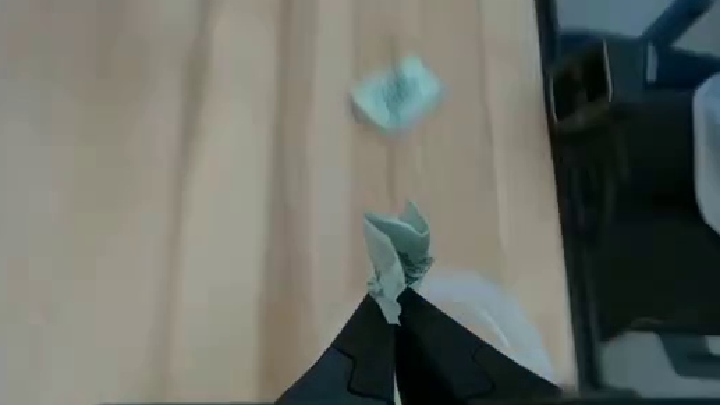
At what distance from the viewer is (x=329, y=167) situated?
253 mm

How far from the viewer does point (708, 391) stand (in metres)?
0.280

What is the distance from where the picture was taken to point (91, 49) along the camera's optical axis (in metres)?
0.235

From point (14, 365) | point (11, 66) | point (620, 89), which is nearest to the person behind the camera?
point (14, 365)

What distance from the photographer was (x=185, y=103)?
24.1 cm

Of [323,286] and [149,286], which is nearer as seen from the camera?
[149,286]

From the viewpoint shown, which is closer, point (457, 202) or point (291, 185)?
point (291, 185)

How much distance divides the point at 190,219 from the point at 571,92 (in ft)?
0.783

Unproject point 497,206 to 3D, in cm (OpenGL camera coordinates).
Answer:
(8.3, -0.3, -27.7)

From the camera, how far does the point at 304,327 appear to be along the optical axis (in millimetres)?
222

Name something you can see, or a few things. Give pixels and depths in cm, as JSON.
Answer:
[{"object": "sachet", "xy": [386, 291], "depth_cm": 10.1}]

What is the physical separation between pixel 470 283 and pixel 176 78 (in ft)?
0.649

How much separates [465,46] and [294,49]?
11.7cm

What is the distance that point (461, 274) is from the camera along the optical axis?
0.255m

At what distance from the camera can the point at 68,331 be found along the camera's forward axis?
192mm

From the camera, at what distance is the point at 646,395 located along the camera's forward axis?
0.267 metres

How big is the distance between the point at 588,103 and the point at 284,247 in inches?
7.76

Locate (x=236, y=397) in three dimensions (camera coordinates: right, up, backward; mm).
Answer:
(-58, -91, -203)
